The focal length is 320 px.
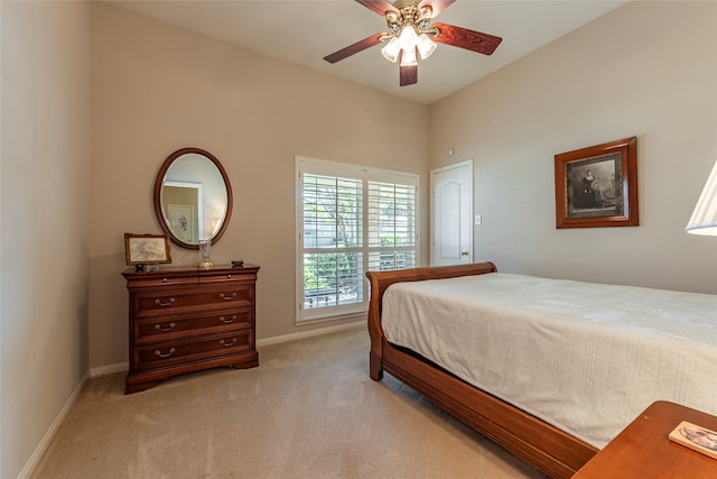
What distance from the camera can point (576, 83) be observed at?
2973 millimetres

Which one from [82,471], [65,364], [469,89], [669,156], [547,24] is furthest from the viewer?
[469,89]

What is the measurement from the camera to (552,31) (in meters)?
2.99

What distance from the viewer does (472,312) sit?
68.9 inches

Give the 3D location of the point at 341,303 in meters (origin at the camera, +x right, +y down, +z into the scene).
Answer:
(-0.21, 0.76, 3.79)

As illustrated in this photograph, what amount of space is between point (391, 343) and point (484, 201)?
2.34 m

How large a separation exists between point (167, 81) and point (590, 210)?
4.01 m

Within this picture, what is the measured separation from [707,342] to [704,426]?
1.64 feet

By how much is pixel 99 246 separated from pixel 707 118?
4.73 metres

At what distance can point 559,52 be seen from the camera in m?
3.09

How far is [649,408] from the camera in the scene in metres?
0.83

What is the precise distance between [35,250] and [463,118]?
4.25m

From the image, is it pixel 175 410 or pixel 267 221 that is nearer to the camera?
pixel 175 410

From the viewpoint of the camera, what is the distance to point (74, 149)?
88.1 inches

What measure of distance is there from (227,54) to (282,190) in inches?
56.1

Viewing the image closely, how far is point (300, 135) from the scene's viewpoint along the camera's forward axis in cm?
356

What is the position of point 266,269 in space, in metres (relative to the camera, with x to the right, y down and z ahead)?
(-0.98, 0.32, 3.34)

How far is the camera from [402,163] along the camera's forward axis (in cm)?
438

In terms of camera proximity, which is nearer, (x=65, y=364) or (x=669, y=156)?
(x=65, y=364)

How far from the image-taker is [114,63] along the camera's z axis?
2674mm

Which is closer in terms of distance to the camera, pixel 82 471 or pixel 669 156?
pixel 82 471

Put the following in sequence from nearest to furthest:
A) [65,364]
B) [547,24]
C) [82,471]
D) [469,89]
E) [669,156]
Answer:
[82,471] → [65,364] → [669,156] → [547,24] → [469,89]

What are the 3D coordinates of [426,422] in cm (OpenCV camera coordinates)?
(41, 111, 193)
